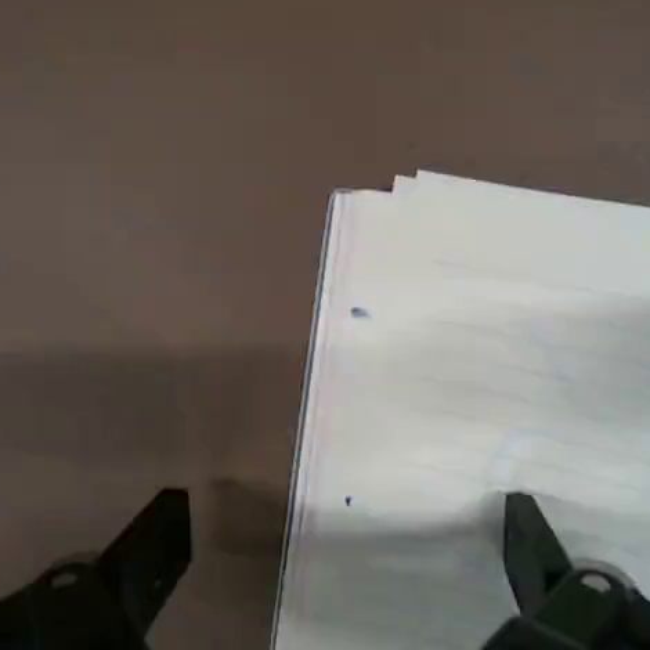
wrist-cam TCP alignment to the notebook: right: 6.8 cm, up: 4.3 cm
